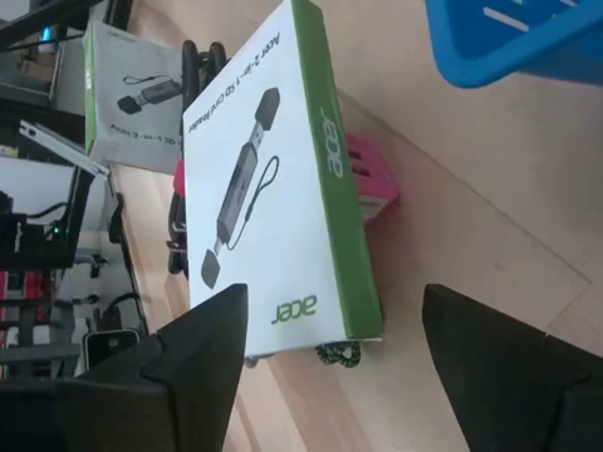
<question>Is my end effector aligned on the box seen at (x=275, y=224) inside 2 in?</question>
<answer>yep</answer>
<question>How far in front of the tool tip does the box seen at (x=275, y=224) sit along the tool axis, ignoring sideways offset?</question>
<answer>About 3 cm, forward only.</answer>
